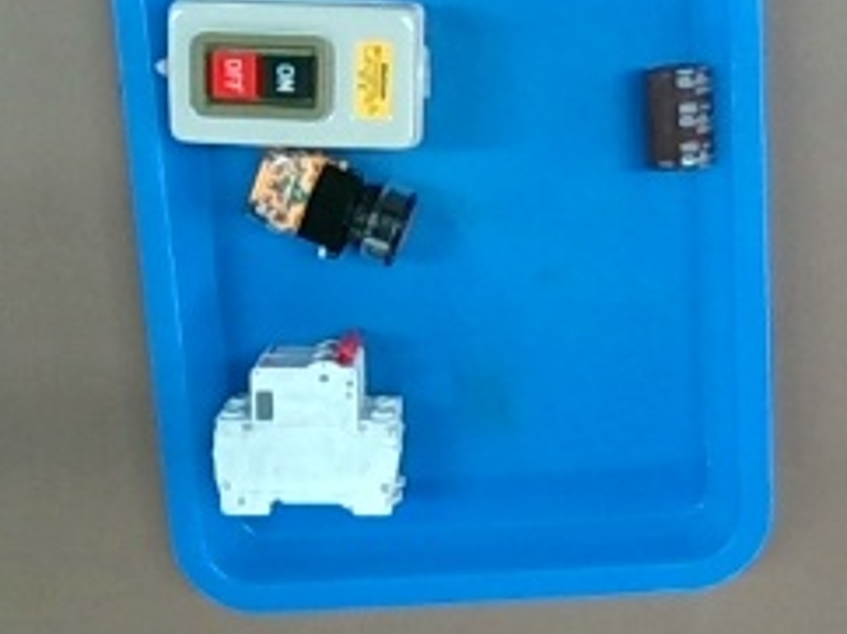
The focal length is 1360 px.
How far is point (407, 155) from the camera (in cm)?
59.4
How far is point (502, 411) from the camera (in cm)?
61.8
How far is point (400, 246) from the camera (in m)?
0.601
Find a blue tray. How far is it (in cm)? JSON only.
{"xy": [565, 320], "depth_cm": 61.0}
